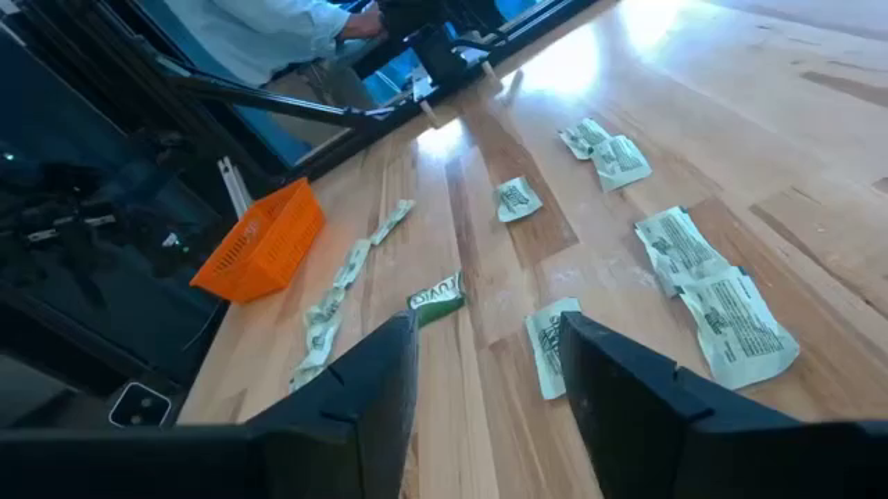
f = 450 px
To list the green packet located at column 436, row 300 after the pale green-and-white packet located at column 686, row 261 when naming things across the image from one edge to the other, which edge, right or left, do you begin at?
right
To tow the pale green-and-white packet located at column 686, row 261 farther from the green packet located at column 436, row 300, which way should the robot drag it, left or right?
right
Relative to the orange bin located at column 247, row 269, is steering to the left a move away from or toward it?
toward
